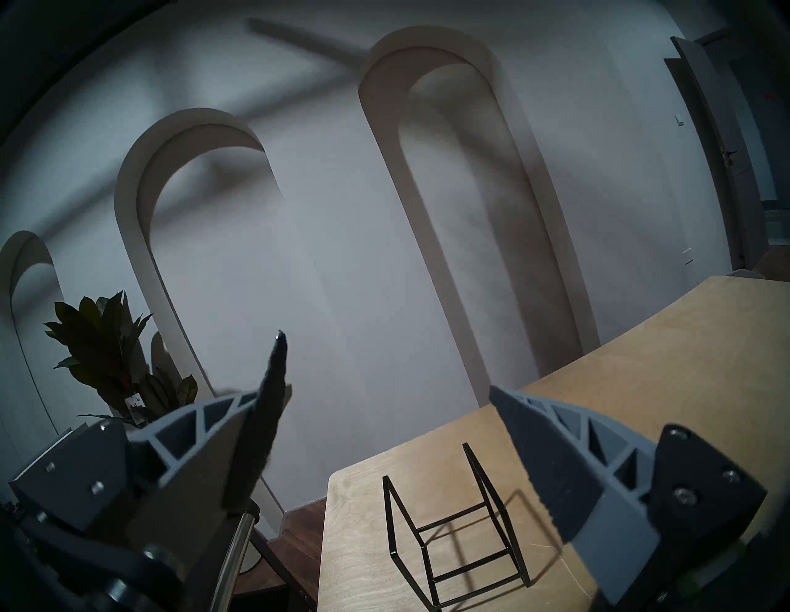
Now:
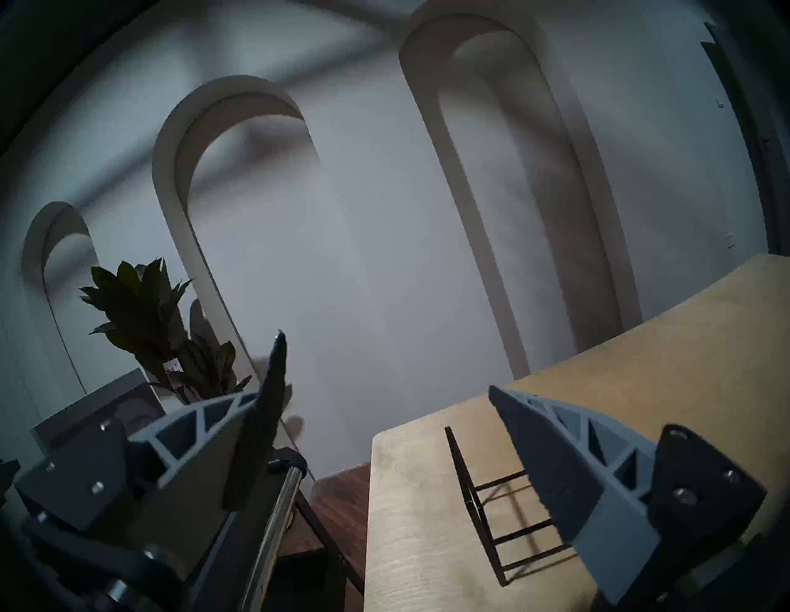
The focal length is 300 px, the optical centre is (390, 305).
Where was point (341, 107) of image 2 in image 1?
[301, 141]
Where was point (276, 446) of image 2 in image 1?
hidden
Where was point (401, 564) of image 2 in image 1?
[350, 601]
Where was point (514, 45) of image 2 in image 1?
[471, 77]
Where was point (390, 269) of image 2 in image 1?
[353, 298]
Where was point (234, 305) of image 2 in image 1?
[196, 336]
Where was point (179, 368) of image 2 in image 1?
[141, 403]
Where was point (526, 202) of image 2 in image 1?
[484, 230]
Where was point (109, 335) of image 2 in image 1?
[72, 370]
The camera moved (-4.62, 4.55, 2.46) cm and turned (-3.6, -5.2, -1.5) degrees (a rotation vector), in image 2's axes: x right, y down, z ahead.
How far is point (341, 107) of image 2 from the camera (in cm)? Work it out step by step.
Match in image 1: (301, 141)
Lens distortion: too large to triangulate
Depth by eye ≈ 126.5 cm
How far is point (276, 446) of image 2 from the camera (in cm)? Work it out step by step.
Match in image 1: hidden, so can't triangulate
Depth by eye ≈ 153.7 cm
